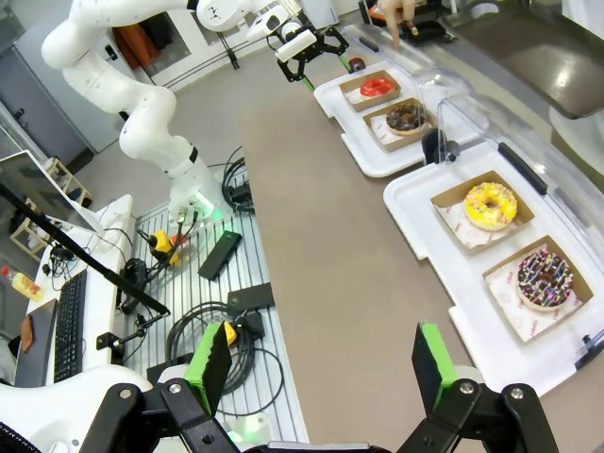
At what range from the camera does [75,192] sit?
3035 mm

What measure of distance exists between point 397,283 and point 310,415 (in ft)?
0.819

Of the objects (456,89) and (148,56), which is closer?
(456,89)

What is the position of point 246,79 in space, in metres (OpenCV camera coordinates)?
(-0.582, -1.619, 3.288)

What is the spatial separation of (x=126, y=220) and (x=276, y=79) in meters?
2.403

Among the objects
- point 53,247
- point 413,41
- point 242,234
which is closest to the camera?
point 242,234

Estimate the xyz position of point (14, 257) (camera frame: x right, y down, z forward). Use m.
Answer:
(-2.907, 0.223, 2.563)

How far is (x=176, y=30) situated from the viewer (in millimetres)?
3412

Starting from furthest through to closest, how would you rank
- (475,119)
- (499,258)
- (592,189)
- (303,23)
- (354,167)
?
(354,167)
(303,23)
(499,258)
(475,119)
(592,189)

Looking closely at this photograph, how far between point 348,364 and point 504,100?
89.24 inches

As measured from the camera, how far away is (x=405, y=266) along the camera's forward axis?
0.551 meters

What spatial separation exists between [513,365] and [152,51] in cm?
444.8

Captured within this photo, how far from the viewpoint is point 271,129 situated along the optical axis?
0.944 meters

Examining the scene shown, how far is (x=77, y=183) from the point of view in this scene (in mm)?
3044

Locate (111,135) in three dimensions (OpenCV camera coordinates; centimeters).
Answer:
(-261.4, -136.5, 404.9)

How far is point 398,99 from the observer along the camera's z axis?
2.698 ft

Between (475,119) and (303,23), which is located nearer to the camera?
(475,119)

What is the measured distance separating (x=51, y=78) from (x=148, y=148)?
4157mm

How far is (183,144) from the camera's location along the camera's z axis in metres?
0.901

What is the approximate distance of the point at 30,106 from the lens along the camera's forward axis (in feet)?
11.265

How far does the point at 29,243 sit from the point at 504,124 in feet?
11.745

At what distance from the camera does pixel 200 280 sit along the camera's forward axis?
2.932ft

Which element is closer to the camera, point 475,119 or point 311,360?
point 475,119
